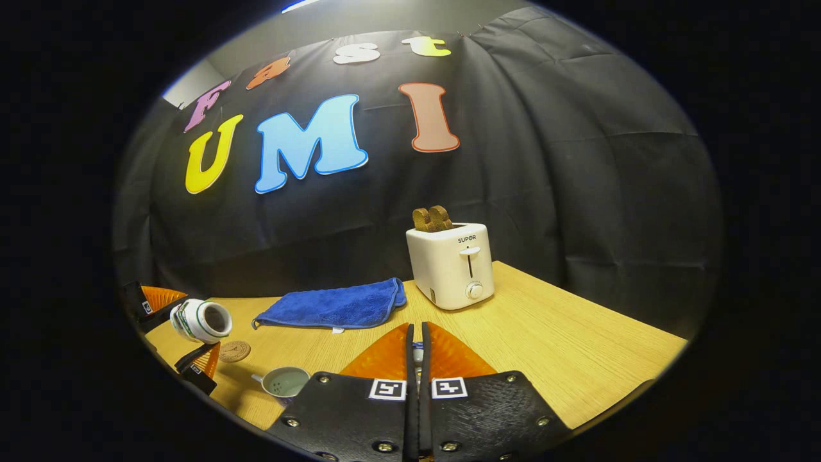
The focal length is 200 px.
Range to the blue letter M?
Around 49.9 centimetres

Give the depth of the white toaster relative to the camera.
Around 33.2 centimetres

